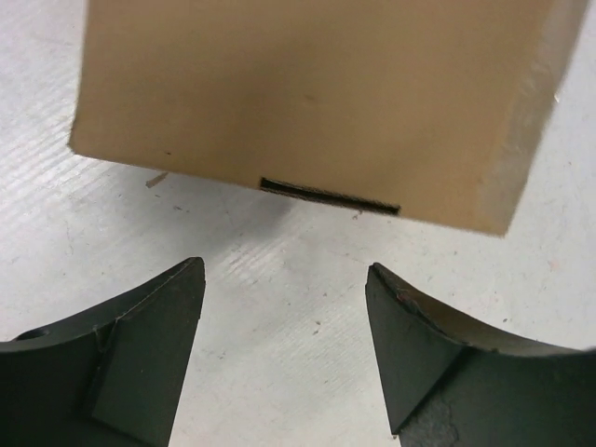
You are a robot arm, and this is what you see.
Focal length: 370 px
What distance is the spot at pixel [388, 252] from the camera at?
9.1 in
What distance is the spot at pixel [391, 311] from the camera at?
4.2 in
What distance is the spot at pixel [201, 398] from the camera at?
8.6 in
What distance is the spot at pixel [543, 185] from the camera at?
10.0 in
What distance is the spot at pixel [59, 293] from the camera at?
7.0 in
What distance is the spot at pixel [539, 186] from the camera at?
10.0 in
